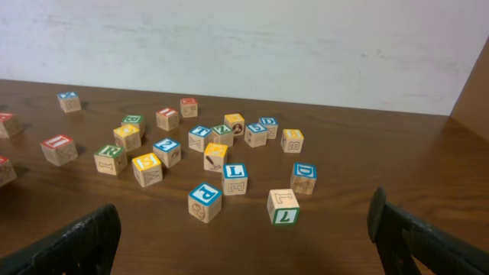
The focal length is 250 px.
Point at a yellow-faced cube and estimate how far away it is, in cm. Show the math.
Position in the image: (147, 163)
Edge pixels: (143, 155), (152, 183)
Span in pixels = sqrt((152 - 143)**2 + (183 - 155)**2) = 29 px
Physical span ~ 4.1 cm
Distance from the camera = focal length * physical span / span in pixels = 250 * 4.1 / 29 = 35.3 cm
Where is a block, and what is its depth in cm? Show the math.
Position in the image: (206, 195)
Edge pixels: (196, 217), (213, 186)
Span in pixels = sqrt((213 - 196)**2 + (217 - 186)**2) = 35 px
Physical span ~ 4.1 cm
Distance from the camera = focal length * physical span / span in pixels = 250 * 4.1 / 35 = 29.3 cm
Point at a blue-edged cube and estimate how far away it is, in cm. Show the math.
Position in the image: (166, 150)
Edge pixels: (160, 140), (178, 161)
Span in pixels = sqrt((178 - 160)**2 + (161 - 140)**2) = 28 px
Physical span ~ 4.1 cm
Distance from the camera = focal length * physical span / span in pixels = 250 * 4.1 / 28 = 36.6 cm
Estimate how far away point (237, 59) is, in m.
0.573
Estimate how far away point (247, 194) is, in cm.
34.0
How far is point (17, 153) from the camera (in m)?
0.376
